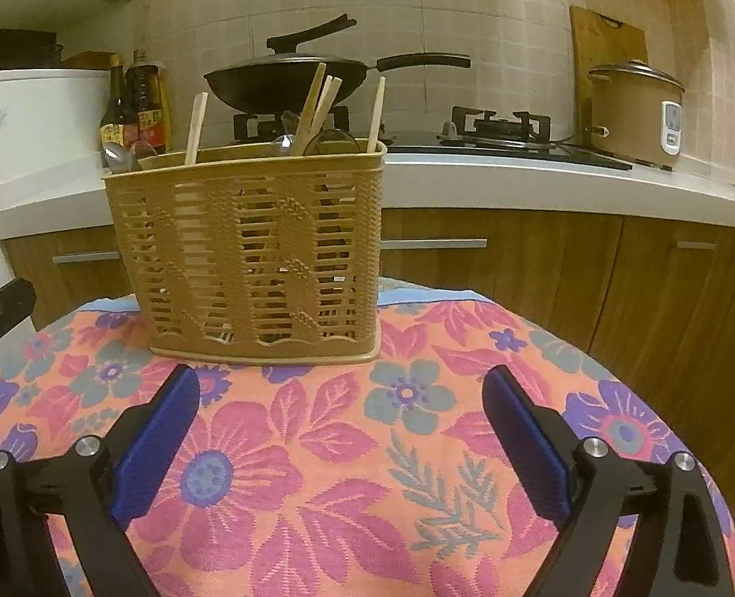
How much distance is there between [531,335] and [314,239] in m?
0.193

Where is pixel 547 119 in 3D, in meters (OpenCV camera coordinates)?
(0.390, -0.369, 0.641)

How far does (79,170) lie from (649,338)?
122.0 cm

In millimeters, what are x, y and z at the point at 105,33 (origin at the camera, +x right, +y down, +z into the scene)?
(-756, -766, 639)

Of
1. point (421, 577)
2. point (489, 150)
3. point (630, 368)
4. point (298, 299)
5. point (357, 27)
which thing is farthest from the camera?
point (357, 27)

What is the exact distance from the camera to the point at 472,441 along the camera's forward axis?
0.197 m

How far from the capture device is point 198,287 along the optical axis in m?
0.225

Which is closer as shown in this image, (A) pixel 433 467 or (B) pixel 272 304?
(A) pixel 433 467

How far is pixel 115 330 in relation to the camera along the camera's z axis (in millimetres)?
279

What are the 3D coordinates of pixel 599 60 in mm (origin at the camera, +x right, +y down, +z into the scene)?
(708, -683, 747)

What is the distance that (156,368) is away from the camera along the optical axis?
0.243 metres

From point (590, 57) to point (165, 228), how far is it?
116.3 cm

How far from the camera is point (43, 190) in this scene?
18.77 inches

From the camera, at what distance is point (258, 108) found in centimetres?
56.4

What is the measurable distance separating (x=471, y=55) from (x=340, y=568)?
1.051 metres

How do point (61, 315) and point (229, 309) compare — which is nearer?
point (229, 309)

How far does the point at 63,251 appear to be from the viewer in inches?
15.94

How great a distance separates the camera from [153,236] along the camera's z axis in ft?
0.677

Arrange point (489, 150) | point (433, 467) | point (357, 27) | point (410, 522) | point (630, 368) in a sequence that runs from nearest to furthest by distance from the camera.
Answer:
point (410, 522)
point (433, 467)
point (489, 150)
point (630, 368)
point (357, 27)

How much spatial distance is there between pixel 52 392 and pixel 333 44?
94.1 cm

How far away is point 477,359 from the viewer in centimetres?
26.1

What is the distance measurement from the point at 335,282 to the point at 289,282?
0.094ft

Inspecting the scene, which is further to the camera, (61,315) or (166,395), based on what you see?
(61,315)
